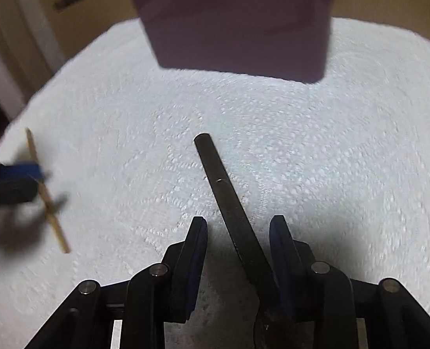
Seen from the camera, the surface at 383,77 lies at a depth of 16.8 centimetres.
The distance from the camera to the dark spoon located at 226,194 is 13.7 centimetres.
Of the surface at 137,86 and the surface at 416,112, the one farther from the camera is the surface at 137,86.
